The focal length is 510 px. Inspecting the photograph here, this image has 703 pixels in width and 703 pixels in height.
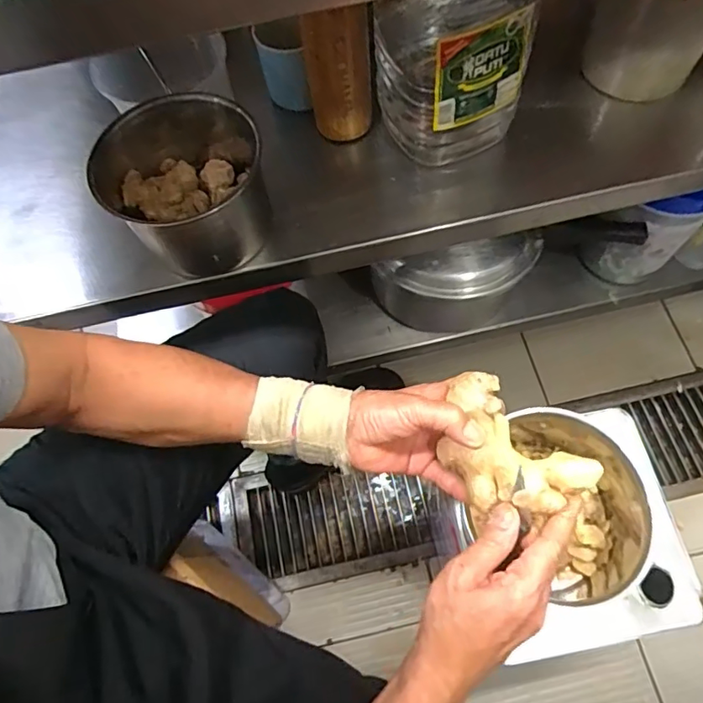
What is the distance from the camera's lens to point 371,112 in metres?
0.587

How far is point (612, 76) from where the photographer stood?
0.602m

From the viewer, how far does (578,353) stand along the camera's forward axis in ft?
3.331

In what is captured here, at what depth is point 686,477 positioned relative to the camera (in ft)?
3.136

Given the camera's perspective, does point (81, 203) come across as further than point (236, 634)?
Yes

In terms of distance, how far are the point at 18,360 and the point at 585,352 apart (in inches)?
37.97

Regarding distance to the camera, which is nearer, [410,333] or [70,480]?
[70,480]

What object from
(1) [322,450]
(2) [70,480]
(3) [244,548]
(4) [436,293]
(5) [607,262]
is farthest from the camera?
(3) [244,548]

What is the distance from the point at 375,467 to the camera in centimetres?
45.7

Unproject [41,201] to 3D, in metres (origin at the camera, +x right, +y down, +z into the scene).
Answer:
(-0.359, -0.175, 0.598)

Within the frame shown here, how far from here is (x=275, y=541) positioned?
3.209ft

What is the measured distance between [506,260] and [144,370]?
484 mm

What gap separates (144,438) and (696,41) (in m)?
0.707

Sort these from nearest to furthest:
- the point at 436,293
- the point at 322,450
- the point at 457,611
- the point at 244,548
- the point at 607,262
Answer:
the point at 457,611 → the point at 322,450 → the point at 436,293 → the point at 607,262 → the point at 244,548

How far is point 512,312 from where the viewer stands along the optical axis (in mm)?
839

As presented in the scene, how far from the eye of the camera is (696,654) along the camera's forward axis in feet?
2.772

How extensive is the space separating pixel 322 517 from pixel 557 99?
79.8 cm

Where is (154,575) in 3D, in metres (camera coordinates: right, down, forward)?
(-0.180, 0.205, 0.482)

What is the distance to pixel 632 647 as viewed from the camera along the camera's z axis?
2.771ft

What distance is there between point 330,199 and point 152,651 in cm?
48.0

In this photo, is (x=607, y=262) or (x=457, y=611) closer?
(x=457, y=611)

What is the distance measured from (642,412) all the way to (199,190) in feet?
3.020

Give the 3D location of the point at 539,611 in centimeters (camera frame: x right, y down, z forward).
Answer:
(13.9, 19.1, 38.1)
